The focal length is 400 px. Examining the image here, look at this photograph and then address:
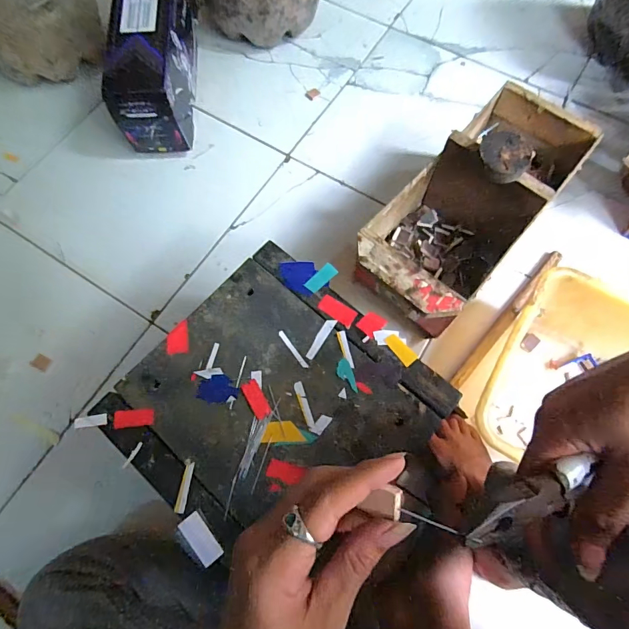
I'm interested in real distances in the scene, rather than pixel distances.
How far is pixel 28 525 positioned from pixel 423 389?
566 millimetres

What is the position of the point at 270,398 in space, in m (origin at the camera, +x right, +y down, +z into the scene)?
(-0.045, 0.087, 0.419)

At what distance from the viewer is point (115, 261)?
27.42 inches

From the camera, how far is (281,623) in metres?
0.195

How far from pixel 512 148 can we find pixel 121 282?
617 mm

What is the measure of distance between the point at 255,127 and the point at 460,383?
59.9 centimetres

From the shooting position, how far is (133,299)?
2.211 feet

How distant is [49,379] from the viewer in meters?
0.636

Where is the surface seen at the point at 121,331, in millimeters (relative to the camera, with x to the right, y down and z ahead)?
(-313, 27, 661)

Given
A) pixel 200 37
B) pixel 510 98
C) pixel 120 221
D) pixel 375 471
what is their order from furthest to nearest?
pixel 200 37
pixel 120 221
pixel 510 98
pixel 375 471

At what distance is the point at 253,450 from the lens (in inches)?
15.88

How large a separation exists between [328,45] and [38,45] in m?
0.552

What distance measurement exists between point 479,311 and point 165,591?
572 millimetres

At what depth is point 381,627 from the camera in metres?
0.456

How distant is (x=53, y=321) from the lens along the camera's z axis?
656 millimetres

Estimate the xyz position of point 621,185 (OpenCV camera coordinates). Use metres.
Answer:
(0.561, -0.237, 0.727)

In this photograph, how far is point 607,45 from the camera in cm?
75.0

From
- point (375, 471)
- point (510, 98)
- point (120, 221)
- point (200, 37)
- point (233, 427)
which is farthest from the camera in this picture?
point (200, 37)

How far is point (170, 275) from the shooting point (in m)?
0.696

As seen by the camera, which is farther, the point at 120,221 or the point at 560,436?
the point at 120,221

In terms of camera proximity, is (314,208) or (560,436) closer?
(560,436)

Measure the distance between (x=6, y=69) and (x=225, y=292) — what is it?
0.755m
